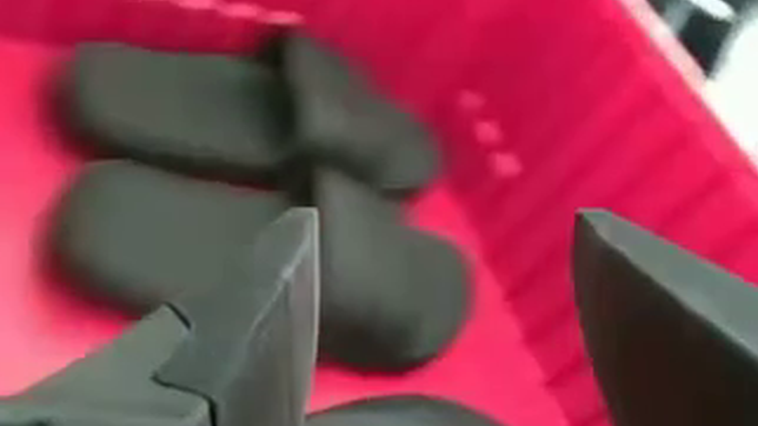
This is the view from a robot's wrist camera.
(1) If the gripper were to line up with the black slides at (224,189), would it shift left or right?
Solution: left
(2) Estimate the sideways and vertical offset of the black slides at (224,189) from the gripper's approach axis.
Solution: 97 mm left, 145 mm down
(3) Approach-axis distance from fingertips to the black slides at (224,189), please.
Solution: around 303 mm
